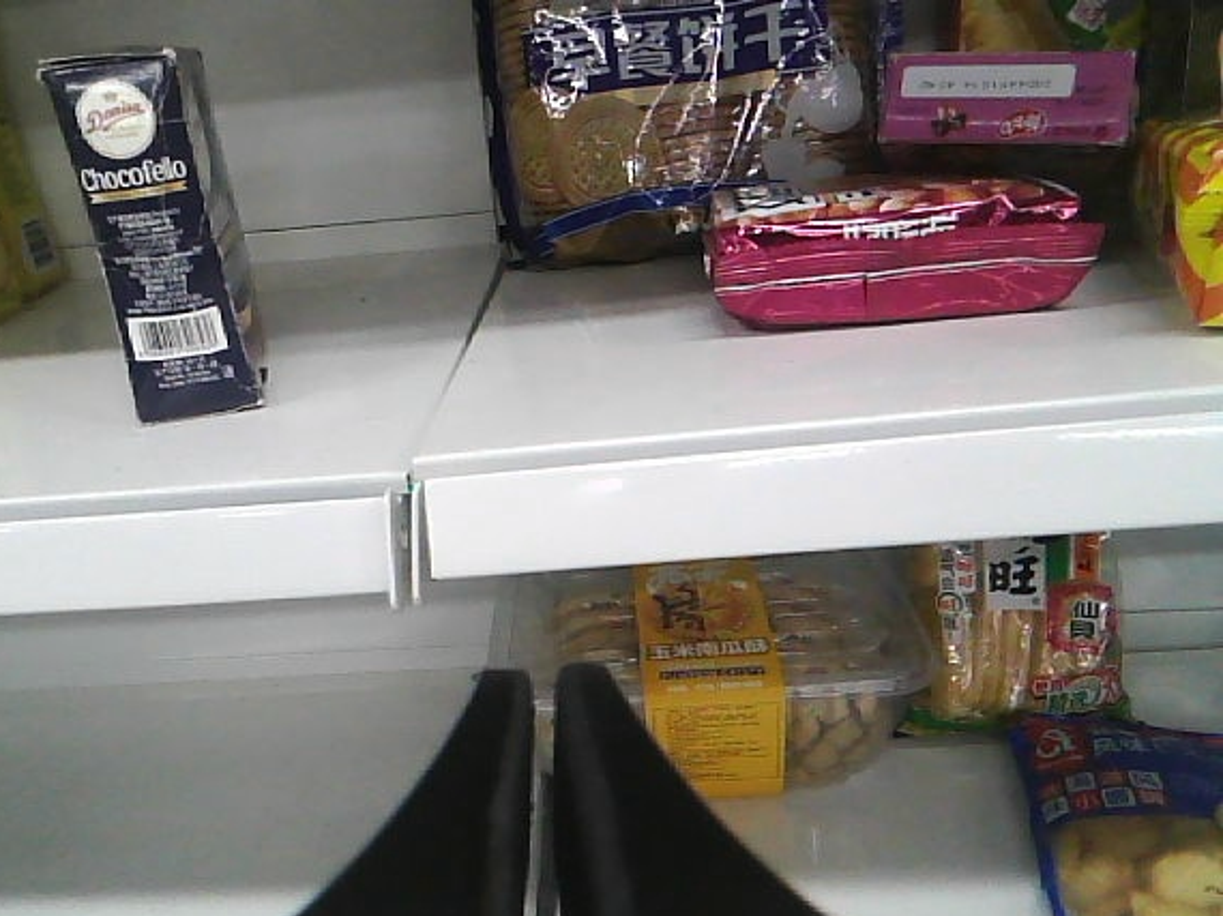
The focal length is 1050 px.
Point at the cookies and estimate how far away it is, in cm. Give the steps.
Pixel: (172, 226)
Edges: (117, 54), (203, 415)
Size in the image = √((203 - 117)² + (415 - 54)²) = 371 px
Real size ≈ 12.0 cm
Distance from the camera = focal length × real size / size in the image = 1050 × 12.0 / 371 = 34.0 cm
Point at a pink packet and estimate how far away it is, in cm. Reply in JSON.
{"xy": [902, 249], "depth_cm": 35.0}
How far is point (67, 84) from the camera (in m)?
0.329
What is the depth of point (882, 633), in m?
0.580
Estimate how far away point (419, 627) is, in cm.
73.5
